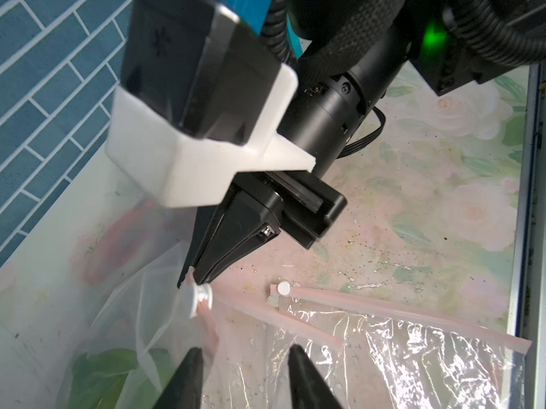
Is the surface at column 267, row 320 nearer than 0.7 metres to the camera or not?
Yes
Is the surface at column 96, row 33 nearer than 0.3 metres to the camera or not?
No
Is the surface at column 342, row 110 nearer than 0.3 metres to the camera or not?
Yes
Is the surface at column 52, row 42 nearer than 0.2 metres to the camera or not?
No
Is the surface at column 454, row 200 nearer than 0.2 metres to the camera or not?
No
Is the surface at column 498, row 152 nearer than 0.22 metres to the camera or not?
No
